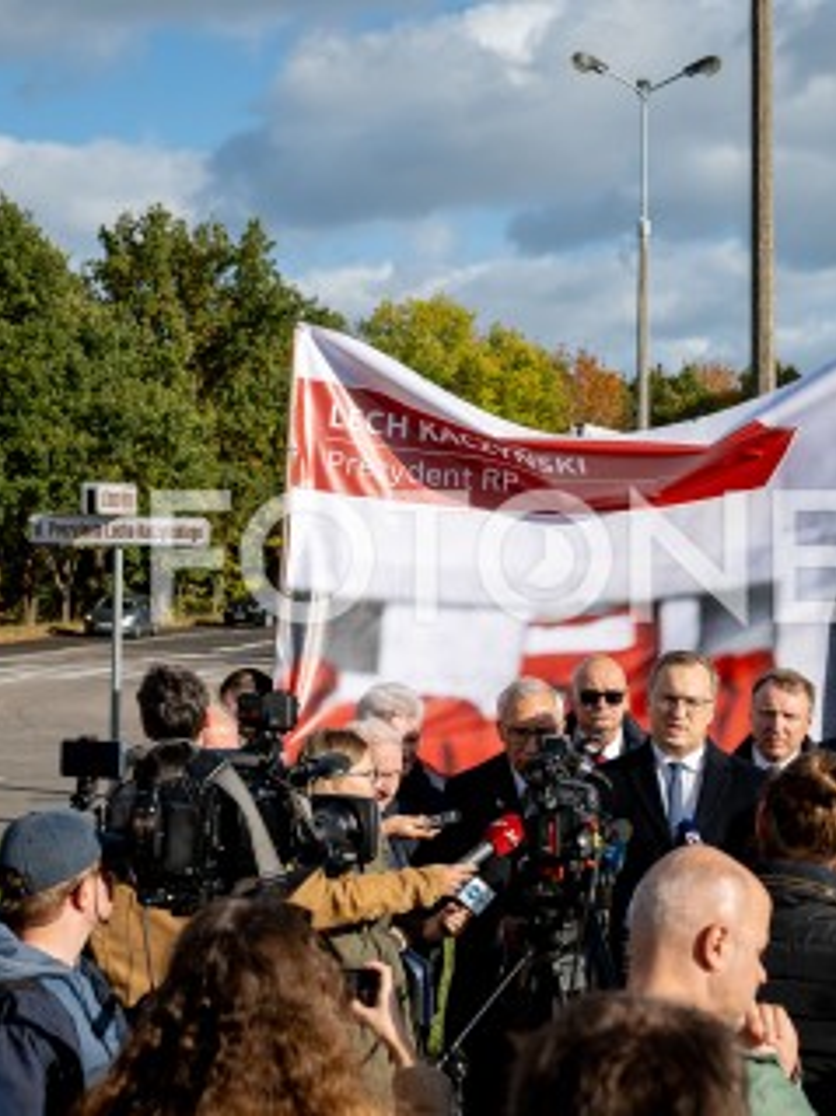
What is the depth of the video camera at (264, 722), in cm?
489.8
